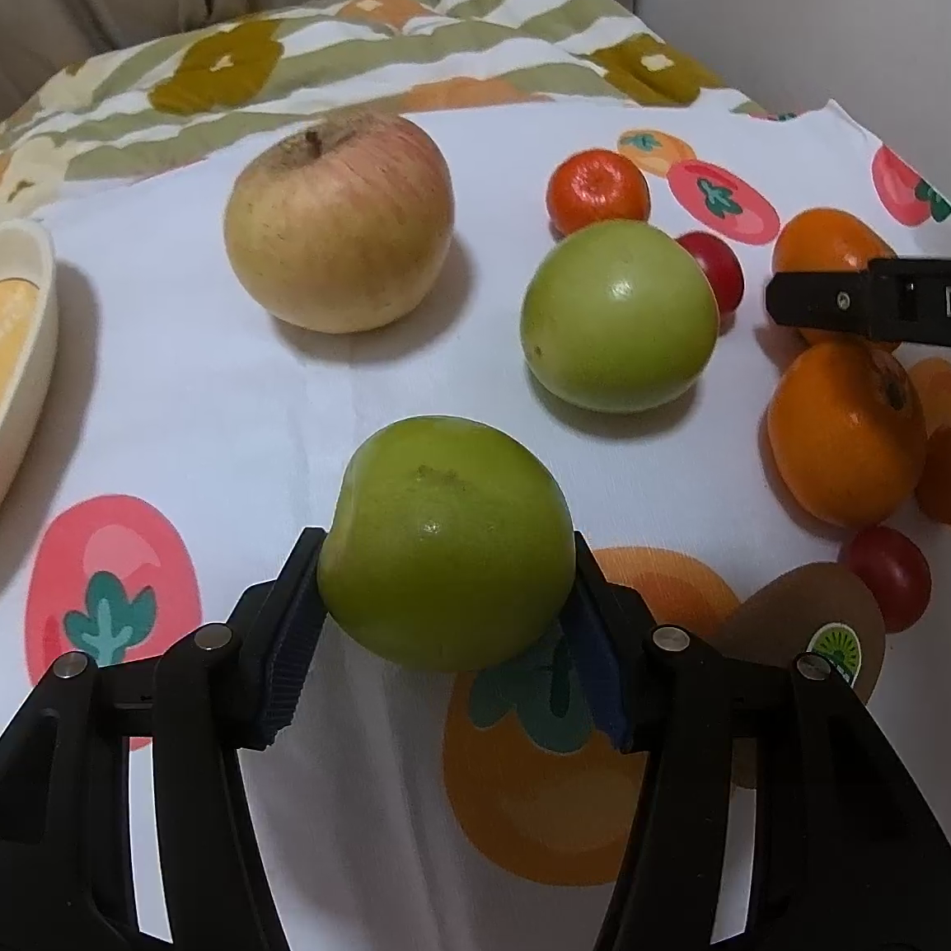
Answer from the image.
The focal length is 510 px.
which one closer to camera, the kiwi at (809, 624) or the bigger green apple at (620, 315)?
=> the kiwi
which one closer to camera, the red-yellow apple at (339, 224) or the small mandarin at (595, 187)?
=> the red-yellow apple
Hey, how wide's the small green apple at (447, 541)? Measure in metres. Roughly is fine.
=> 0.05 m
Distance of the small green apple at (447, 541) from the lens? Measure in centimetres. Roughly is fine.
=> 8 cm
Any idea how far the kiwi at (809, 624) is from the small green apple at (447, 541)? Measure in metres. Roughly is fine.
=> 0.08 m
